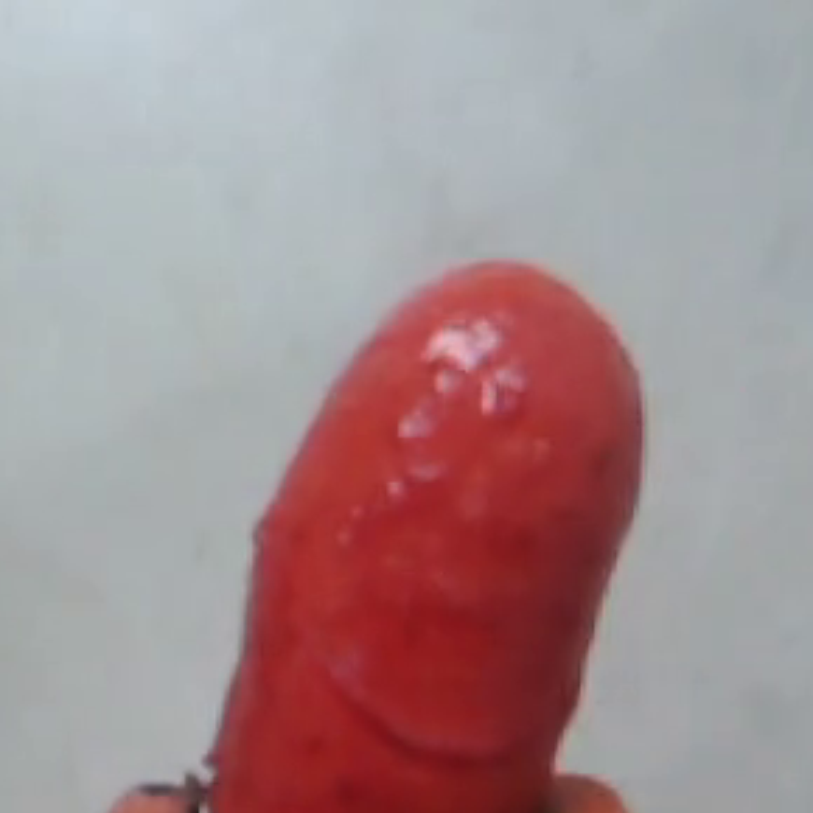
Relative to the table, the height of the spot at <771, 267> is 0 millimetres.
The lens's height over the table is 212 millimetres.
